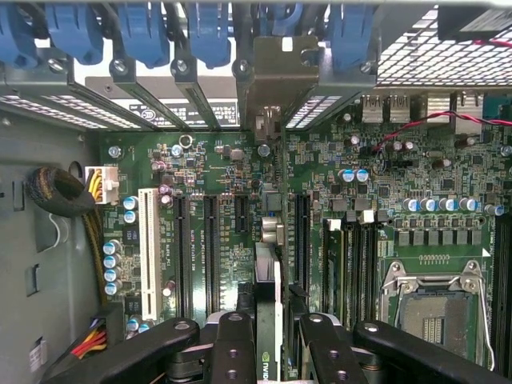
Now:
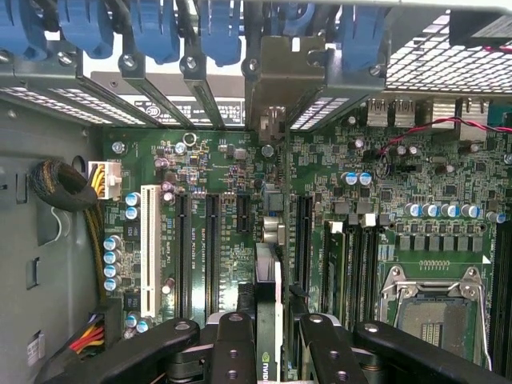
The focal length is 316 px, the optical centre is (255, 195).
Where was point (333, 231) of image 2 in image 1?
[331, 229]
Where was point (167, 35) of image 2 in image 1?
[156, 39]
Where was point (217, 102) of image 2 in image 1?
[211, 103]
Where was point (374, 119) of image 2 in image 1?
[369, 116]
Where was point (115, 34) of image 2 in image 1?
[105, 40]
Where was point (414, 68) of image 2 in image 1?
[407, 63]
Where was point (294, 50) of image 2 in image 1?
[284, 49]
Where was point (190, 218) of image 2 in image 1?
[189, 220]
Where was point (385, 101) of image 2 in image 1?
[379, 97]
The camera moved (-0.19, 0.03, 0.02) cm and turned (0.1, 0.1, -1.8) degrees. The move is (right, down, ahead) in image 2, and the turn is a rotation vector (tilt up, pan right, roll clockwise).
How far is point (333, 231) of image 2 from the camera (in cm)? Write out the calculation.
In image 1: (331, 229)
Lens distortion: small
With the camera's turn undone = (331, 229) rotated by (-0.1, -0.1, 1.8) degrees = (329, 232)
Shift in x = 329 - 333 = -4 px, too small to triangulate
Depth by eye: about 19.9 cm
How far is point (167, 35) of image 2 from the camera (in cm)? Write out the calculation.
In image 1: (156, 39)
Lens distortion: small
With the camera's turn undone = (156, 39) rotated by (-0.1, -0.1, 1.8) degrees = (160, 37)
Shift in x = 160 - 167 = -7 px, too small to triangulate
Depth by eye: about 9.0 cm
